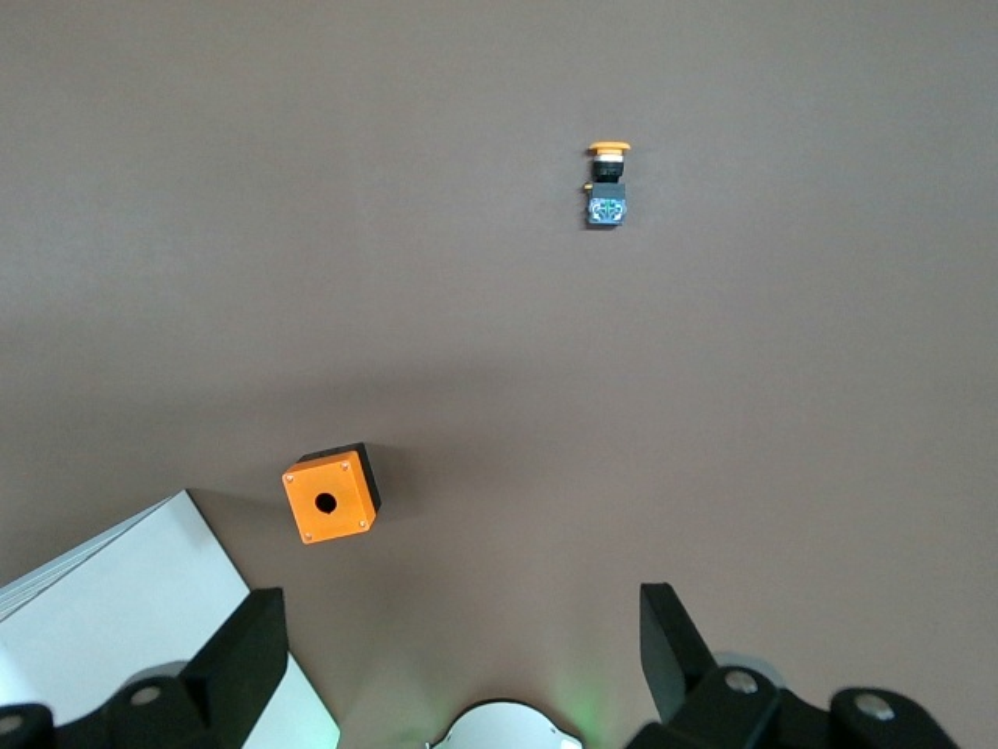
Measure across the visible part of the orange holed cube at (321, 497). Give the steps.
Real span ≈ 8.5 cm
Opposite edges: (291, 506), (373, 482)
Span in the image = √((373 − 291)² + (506 − 482)²) = 85 px
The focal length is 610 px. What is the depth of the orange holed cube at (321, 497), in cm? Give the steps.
Distance = focal length × real span ÷ span in the image = 610 × 8.5 ÷ 85 = 61.0 cm
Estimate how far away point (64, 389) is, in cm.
65.5
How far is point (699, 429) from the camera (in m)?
0.652
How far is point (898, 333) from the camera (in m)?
0.627
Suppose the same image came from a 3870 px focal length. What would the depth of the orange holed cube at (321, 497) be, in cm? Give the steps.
Distance = focal length × real span ÷ span in the image = 3870 × 8.5 ÷ 85 = 387.0 cm
